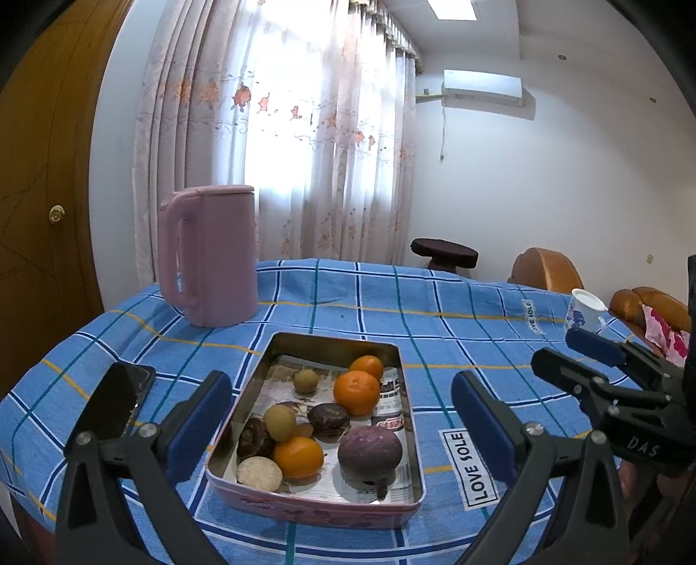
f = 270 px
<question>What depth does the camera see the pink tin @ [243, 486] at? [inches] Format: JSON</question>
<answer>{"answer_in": 4.9}</answer>
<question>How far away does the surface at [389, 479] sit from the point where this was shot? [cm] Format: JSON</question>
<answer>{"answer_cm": 17.7}</answer>
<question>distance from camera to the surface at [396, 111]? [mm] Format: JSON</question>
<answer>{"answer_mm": 1848}</answer>
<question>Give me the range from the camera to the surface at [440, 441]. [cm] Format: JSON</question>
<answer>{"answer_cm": 22.0}</answer>
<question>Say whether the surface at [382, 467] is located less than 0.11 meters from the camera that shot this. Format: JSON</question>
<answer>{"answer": false}</answer>
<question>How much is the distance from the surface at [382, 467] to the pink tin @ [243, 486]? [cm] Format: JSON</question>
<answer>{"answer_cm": 9.8}</answer>
